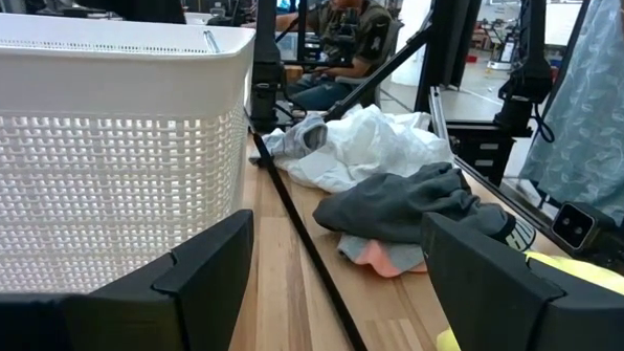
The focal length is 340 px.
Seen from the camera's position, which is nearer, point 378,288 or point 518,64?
point 378,288

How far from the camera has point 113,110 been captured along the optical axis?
128 millimetres

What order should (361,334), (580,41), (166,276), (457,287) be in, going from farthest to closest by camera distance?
(580,41) > (361,334) > (457,287) > (166,276)

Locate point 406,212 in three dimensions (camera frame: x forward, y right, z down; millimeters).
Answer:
(349, 97, 38)

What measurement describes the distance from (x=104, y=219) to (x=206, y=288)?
0.109m

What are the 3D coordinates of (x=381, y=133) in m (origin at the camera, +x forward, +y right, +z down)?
(0.498, 0.102, -0.061)

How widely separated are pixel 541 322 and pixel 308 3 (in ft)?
7.938

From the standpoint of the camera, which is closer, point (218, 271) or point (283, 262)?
point (218, 271)

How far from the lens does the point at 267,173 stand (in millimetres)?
544

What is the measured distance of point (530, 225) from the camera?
1.477 feet

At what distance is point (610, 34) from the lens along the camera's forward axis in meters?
2.076

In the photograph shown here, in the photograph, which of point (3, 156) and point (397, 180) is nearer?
point (3, 156)

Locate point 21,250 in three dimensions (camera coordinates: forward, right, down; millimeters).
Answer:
(154, -134, 35)

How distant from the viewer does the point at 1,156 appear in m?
0.129

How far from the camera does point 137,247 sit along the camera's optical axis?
162 mm

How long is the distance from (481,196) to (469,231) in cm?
49.0

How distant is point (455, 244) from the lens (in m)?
0.086

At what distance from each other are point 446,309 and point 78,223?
0.508 feet

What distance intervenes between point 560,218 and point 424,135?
0.221m

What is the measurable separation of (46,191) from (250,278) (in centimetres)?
21.6

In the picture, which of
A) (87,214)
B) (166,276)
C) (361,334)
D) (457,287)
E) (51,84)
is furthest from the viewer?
(361,334)

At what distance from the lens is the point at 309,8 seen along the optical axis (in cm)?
220.2

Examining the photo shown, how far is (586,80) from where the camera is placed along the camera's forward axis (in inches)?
87.77
